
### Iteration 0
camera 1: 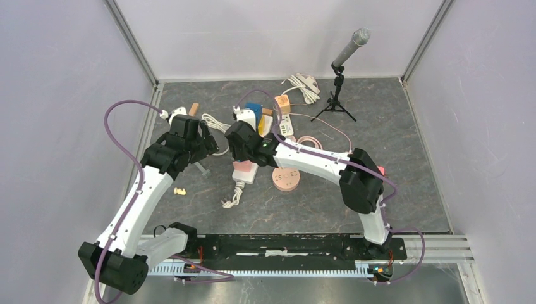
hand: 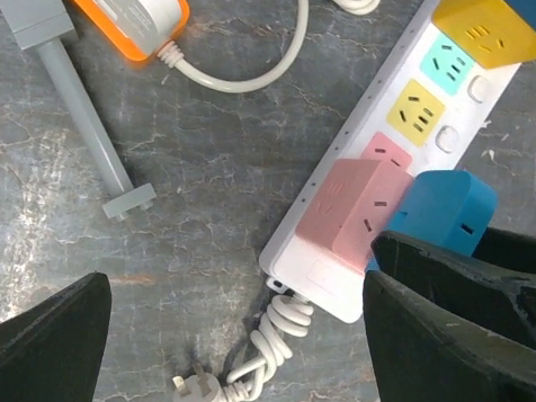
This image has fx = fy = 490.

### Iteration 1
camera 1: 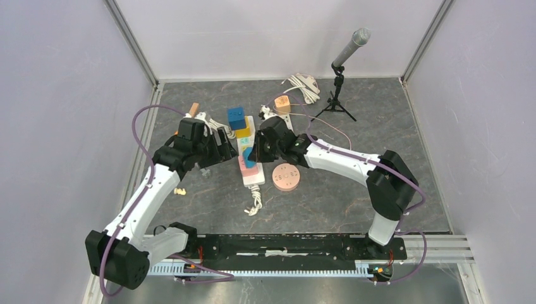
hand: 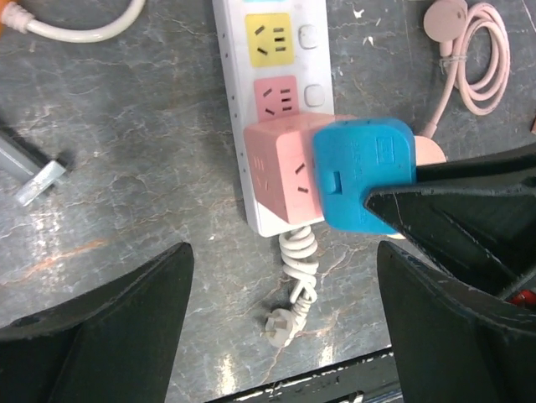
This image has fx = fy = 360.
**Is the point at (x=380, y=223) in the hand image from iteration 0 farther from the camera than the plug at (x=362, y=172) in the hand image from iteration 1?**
yes

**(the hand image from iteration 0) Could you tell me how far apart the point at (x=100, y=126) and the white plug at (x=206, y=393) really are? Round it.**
19 cm

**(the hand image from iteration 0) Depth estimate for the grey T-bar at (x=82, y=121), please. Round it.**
28 cm

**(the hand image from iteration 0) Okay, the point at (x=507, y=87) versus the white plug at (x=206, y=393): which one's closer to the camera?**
the white plug at (x=206, y=393)

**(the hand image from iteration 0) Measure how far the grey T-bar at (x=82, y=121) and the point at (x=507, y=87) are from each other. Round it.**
32 cm

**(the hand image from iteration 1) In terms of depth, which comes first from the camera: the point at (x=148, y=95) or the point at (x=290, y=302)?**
the point at (x=148, y=95)

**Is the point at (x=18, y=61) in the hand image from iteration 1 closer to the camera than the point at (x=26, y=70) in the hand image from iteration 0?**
yes

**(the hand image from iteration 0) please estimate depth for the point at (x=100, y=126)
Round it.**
29 cm

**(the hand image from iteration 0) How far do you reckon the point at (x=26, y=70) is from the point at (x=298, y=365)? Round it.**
28 cm

